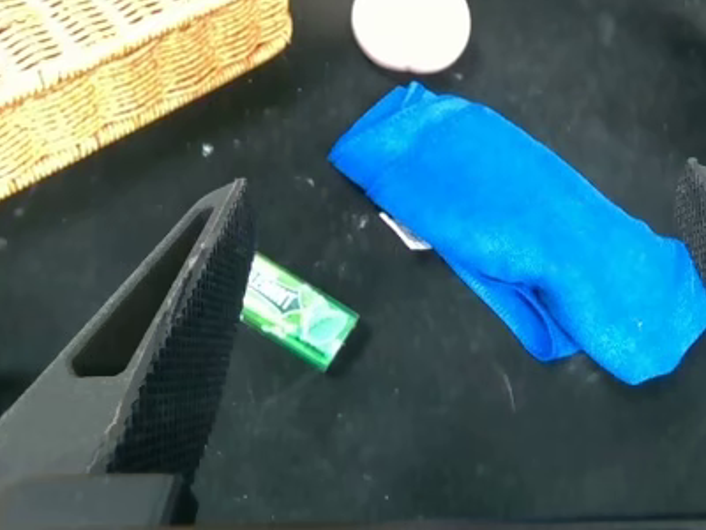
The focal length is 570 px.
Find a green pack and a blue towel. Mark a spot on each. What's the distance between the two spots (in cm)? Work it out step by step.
Green pack: at (292, 311), depth ≈ 26.4 cm
Blue towel: at (590, 283), depth ≈ 26.5 cm
Difference across the image ≈ 13.9 cm
Depth difference = 26.5 - 26.4 = 0.1 cm
Distance = √(difference across the image² + depth difference²) = √(13.9² + 0.1²) = 13.9 cm
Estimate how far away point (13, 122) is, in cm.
24.0
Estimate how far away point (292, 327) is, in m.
0.261
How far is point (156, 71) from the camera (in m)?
0.279
